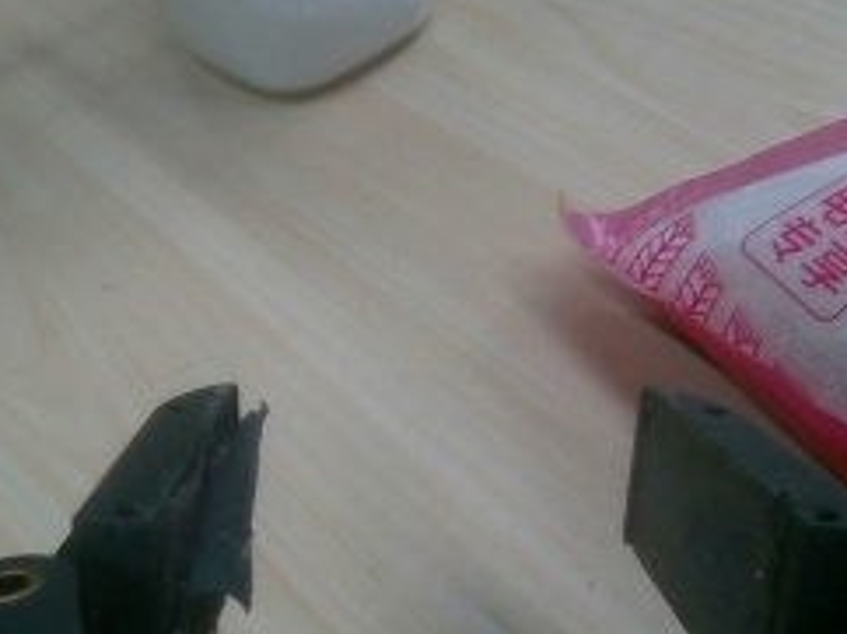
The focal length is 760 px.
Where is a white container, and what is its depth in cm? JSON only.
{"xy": [288, 26], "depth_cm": 21.7}
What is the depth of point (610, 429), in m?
0.159
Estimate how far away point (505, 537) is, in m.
0.147
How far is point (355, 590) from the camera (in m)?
0.145
